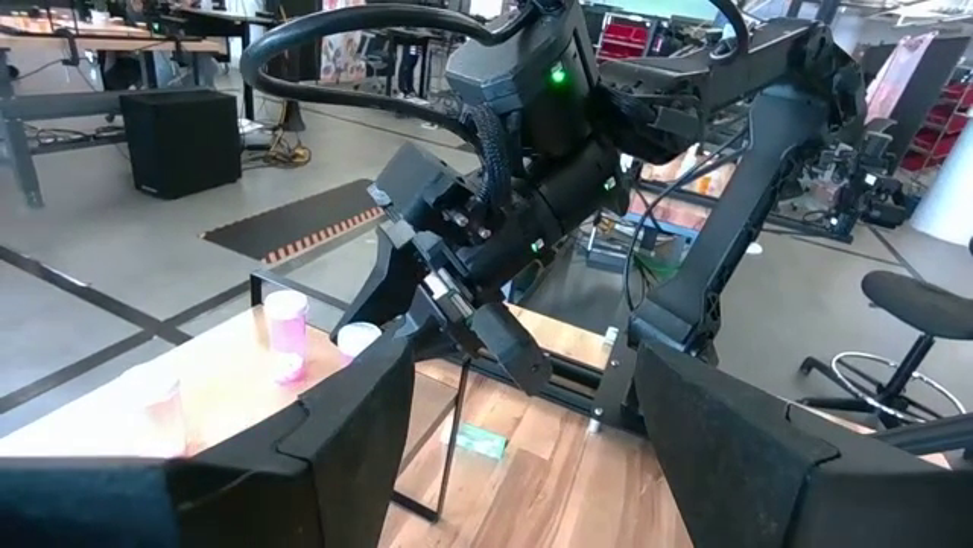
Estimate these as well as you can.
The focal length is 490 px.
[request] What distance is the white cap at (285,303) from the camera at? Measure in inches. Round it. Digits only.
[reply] 13
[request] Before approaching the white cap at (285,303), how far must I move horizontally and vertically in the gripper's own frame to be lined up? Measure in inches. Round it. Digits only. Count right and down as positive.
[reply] (-6, 3)
